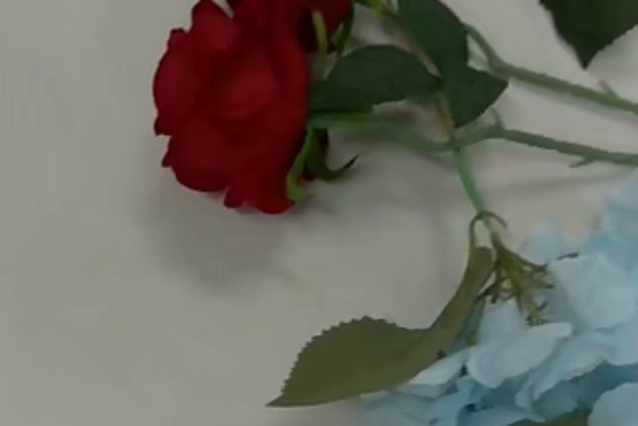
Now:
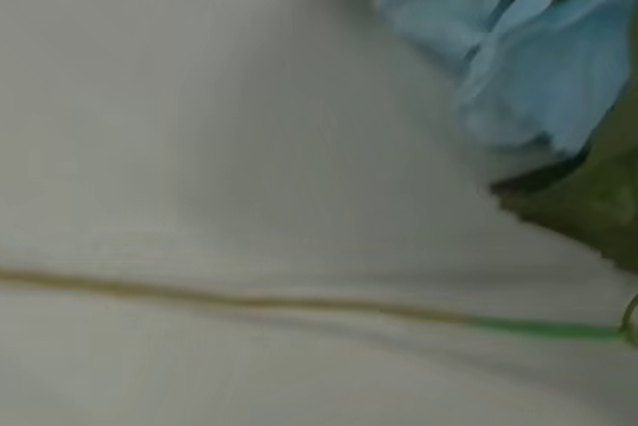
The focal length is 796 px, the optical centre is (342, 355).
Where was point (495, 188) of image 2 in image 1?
out of view
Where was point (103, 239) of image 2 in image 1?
out of view
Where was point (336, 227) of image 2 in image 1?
out of view
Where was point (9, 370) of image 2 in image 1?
out of view
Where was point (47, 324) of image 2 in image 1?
out of view
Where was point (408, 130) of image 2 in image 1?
out of view
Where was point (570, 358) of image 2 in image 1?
out of view
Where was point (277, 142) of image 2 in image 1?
out of view
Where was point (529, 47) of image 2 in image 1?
out of view
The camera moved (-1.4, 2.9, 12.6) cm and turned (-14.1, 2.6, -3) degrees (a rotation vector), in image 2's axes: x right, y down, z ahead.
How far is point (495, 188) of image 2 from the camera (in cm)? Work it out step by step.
Match in image 1: out of view, so can't triangulate
Estimated depth: about 23.4 cm
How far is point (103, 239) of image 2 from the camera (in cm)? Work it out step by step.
Match in image 1: out of view, so can't triangulate
Estimated depth: about 21.4 cm
